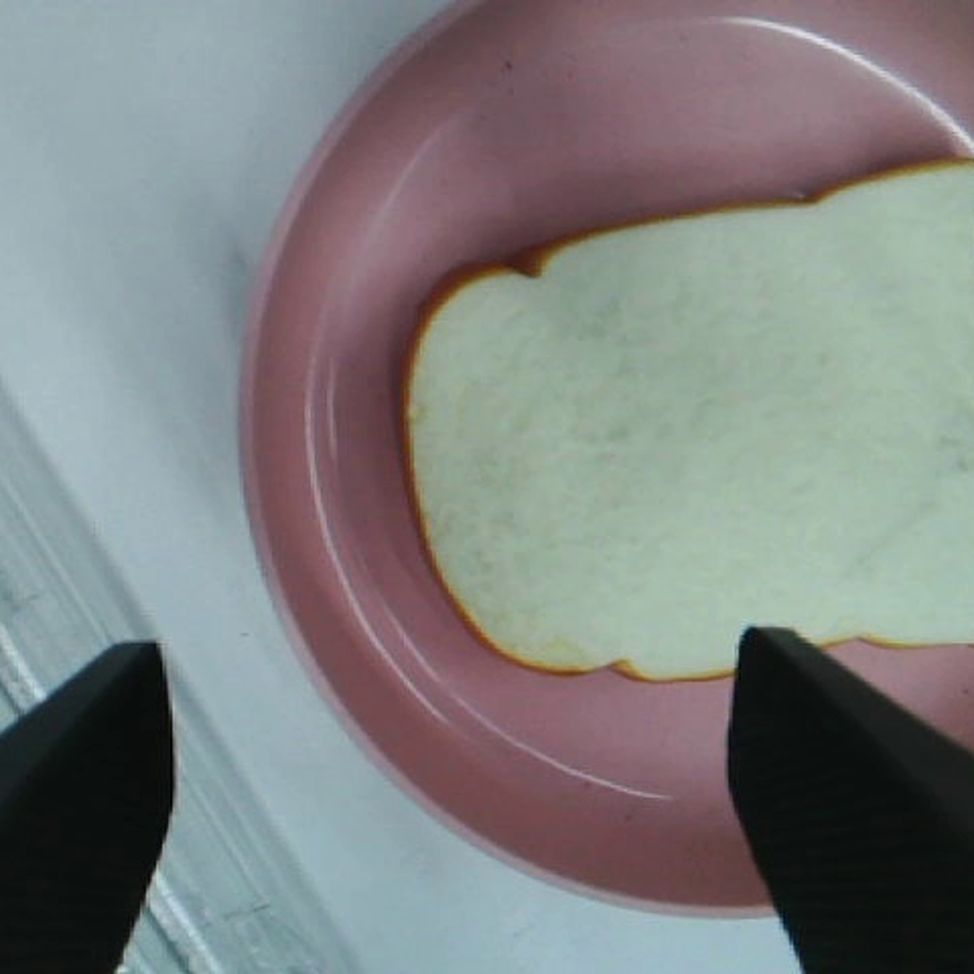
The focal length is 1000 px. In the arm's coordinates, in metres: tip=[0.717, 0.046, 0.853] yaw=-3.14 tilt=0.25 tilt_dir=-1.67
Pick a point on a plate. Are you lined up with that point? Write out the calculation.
Plate: pixel (526, 122)
Where the gripper would land: (424, 537)
Gap right in the image ≈ 0.021 m
Gap up in the image ≈ 0.090 m
Image right, in the arm's axes = (cos(yaw), sin(yaw)) = (cos(-3.14), sin(-3.14)) = (-1.000, -0.002)
Image up, in the arm's axes = (-sin(yaw), cos(yaw)) = (0.002, -1.000)
Move = gap right × image right + gap up × image up = 0.021 × (-1.000, -0.002) + 0.090 × (0.002, -1.000) = (-0.021, -0.090) m
Target = tip + move = (0.717, 0.046) + (-0.021, -0.090) = (0.696, -0.044) m
Length of the move = √((-0.021)² + (-0.090)²) = 0.092 m
Lined up (within 0.02 m)? 0.092 ≥ 0.02, so no
